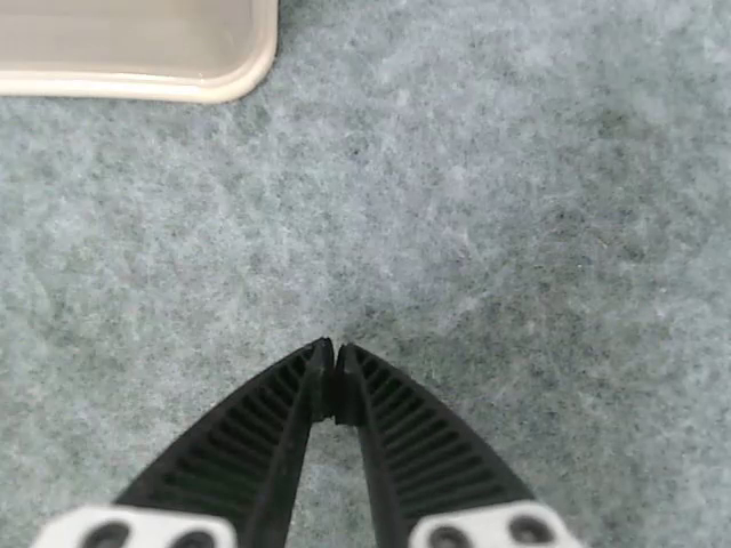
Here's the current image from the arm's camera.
**Question:** Along the viewing direction, how far away is the spot at (x=639, y=443), in metres?
**Answer:** 0.142

**Question:** Along the viewing direction, how far away is the spot at (x=608, y=470), in metres?
**Answer:** 0.141

**Question:** Along the viewing direction, how far away is the spot at (x=464, y=129), in metres?
**Answer:** 0.149

**Question:** Along the viewing direction, how far away is the spot at (x=27, y=283), in metres?
**Answer:** 0.145

**Question:** Along the viewing direction, how far away is the spot at (x=432, y=320), in metres?
**Answer:** 0.143

